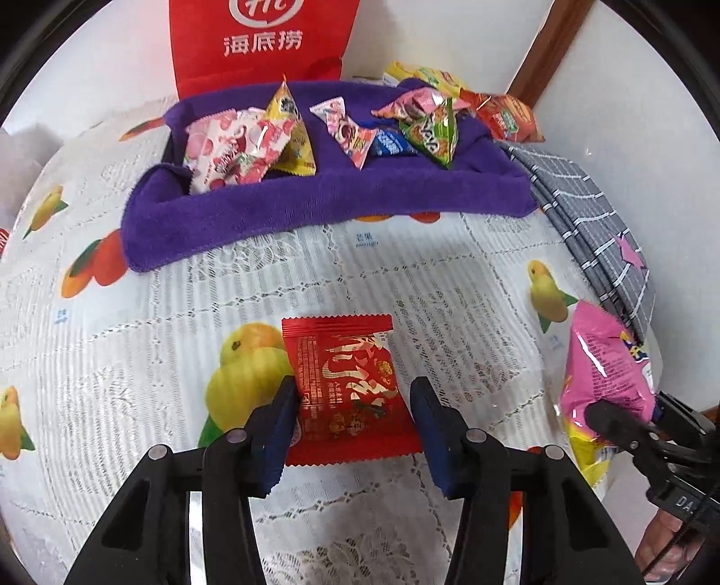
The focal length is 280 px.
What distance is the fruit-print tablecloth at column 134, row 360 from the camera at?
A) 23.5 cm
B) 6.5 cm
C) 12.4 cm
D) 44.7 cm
C
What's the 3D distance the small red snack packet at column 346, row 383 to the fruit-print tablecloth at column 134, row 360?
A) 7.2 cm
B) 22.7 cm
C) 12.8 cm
C
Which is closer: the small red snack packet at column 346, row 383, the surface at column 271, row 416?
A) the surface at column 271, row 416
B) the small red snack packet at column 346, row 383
A
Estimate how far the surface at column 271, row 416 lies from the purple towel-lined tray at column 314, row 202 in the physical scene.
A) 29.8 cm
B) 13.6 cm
B
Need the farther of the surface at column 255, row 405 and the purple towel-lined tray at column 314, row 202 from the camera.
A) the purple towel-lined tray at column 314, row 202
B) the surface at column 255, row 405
A
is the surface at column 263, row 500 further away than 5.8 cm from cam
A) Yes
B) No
A
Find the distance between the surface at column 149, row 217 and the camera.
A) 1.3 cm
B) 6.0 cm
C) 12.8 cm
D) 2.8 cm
C
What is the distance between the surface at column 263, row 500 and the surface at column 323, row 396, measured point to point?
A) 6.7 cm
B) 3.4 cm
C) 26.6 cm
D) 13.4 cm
A
